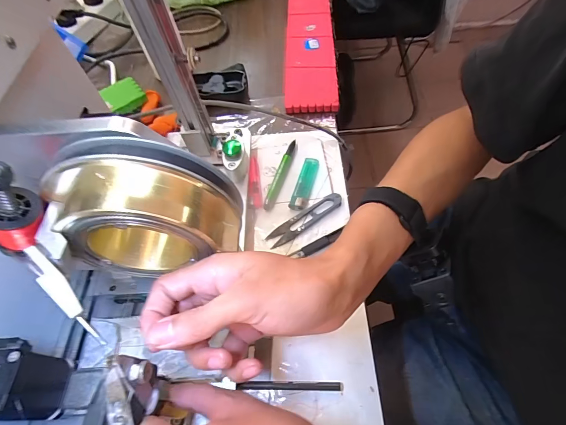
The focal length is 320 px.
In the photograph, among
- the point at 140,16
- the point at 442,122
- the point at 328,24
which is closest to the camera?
the point at 140,16

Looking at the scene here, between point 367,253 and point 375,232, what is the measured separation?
0.02m

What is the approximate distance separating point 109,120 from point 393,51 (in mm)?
1638

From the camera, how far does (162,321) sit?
0.632 feet

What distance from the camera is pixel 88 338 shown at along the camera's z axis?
0.28m

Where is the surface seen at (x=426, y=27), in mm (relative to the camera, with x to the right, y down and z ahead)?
(452, -577, 987)

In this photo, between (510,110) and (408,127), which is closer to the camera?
(510,110)

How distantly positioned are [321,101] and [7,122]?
364mm

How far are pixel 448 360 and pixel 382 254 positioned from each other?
0.870 ft

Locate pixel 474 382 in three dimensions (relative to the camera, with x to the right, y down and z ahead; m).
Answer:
(0.233, 0.206, 0.366)

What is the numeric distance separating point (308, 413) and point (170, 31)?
37.8 centimetres

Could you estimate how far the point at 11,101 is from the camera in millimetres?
300

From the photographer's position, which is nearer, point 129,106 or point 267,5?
point 129,106

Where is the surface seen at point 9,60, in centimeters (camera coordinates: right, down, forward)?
(-20.0, -11.2, 25.1)

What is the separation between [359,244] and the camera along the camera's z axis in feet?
0.70

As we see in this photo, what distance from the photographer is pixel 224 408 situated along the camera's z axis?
7.37 inches

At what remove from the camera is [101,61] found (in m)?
0.60

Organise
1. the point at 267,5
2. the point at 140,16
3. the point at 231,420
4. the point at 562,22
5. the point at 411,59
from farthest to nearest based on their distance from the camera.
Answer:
the point at 411,59
the point at 267,5
the point at 140,16
the point at 562,22
the point at 231,420

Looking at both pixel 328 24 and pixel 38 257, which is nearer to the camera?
pixel 38 257

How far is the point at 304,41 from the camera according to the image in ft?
1.86

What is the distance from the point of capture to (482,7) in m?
1.43

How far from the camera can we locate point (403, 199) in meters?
0.25

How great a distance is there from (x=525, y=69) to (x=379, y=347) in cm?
36.8
